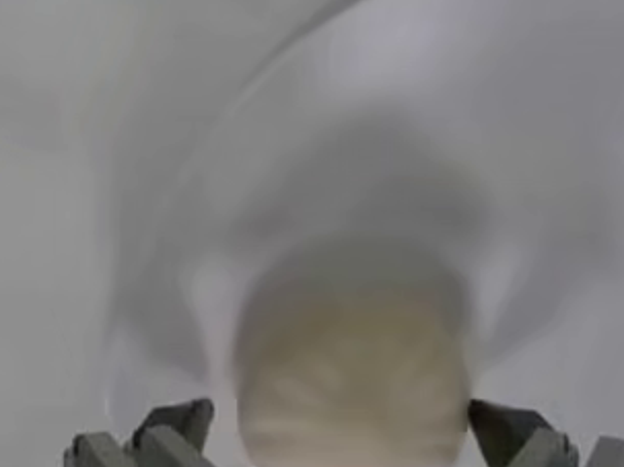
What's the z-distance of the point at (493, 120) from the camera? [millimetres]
About 245 millimetres
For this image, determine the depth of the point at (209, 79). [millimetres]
About 256 millimetres
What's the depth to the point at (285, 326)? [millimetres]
About 247 millimetres
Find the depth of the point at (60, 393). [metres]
About 0.253 metres
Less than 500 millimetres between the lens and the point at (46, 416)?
Yes
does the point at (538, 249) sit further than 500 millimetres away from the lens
No
